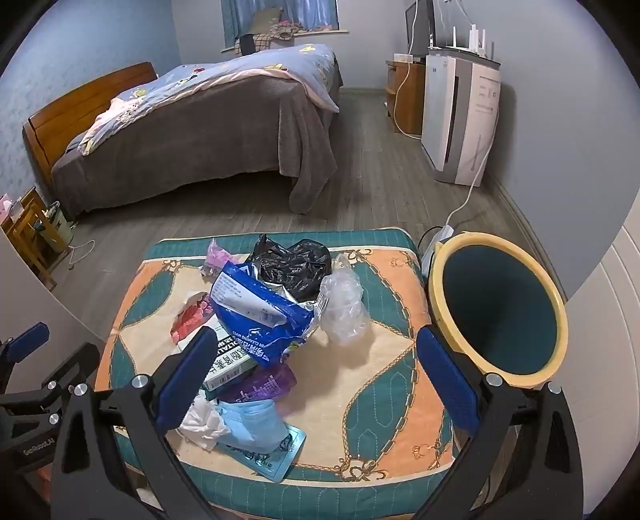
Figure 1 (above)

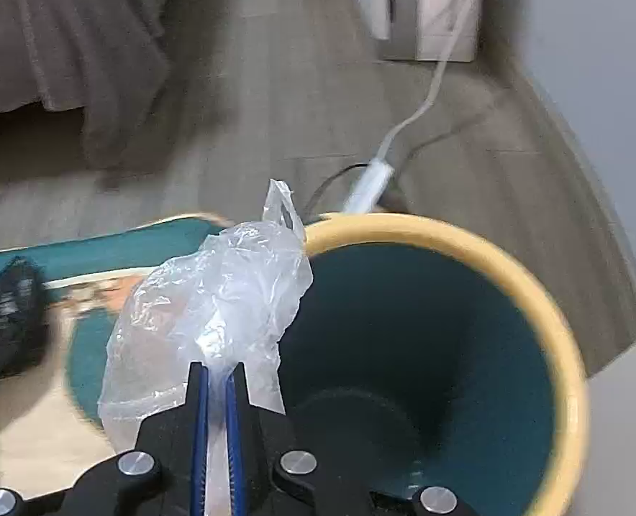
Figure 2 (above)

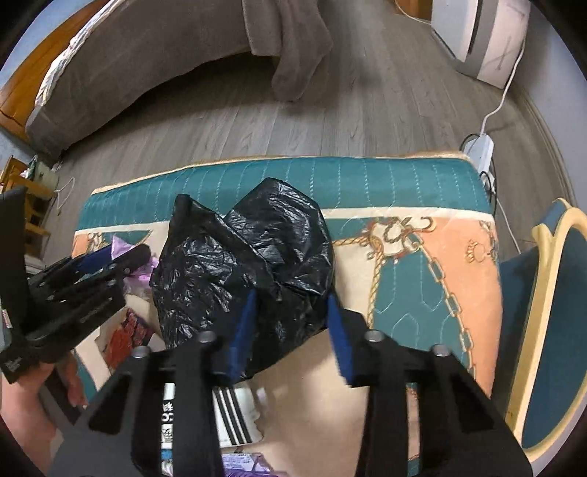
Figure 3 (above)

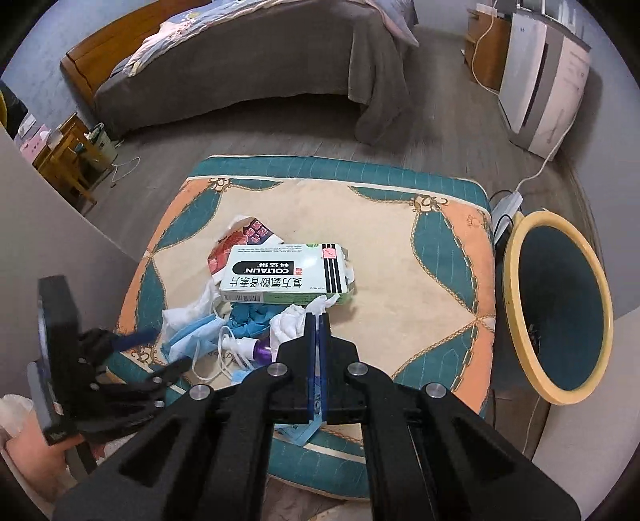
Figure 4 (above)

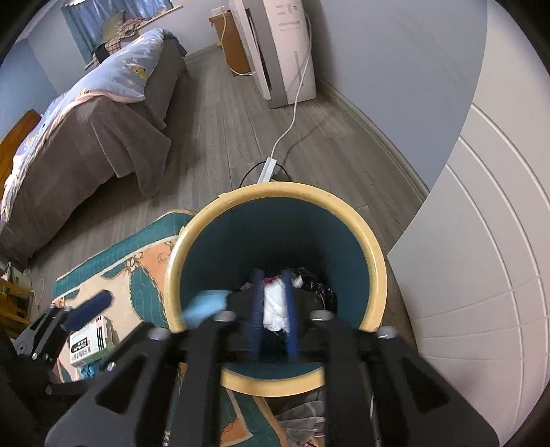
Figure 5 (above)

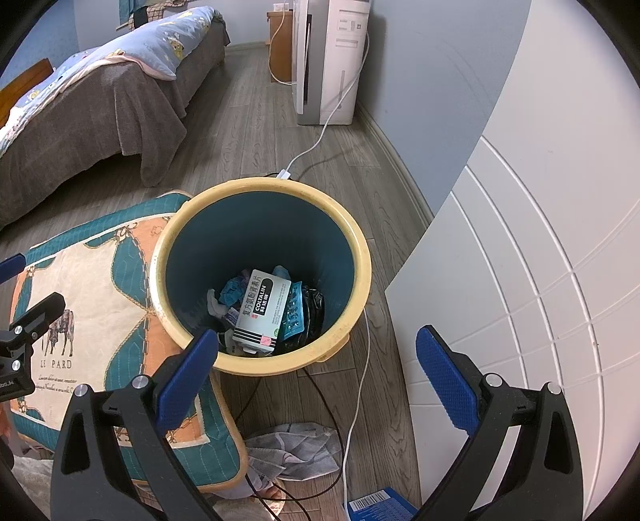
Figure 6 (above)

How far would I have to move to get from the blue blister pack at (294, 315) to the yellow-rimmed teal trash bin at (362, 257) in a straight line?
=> 171 millimeters
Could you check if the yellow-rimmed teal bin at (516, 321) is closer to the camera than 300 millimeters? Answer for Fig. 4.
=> yes
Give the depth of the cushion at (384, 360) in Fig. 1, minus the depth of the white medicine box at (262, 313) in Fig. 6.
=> -127 millimeters
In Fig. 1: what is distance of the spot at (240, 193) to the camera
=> 993 millimeters
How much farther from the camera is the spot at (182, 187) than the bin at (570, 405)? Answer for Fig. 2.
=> 466 millimeters
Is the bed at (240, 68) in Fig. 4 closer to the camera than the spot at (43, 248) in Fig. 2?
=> no
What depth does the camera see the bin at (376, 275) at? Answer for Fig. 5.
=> 203 millimeters
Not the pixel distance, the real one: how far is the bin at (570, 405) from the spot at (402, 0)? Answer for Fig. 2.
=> 820 millimeters
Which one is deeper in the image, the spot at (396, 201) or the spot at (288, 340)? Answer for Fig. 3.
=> the spot at (396, 201)
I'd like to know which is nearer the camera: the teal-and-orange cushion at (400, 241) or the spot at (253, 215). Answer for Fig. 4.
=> the teal-and-orange cushion at (400, 241)
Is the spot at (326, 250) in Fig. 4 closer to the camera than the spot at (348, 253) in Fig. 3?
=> no
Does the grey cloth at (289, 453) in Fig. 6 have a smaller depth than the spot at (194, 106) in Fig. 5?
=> yes
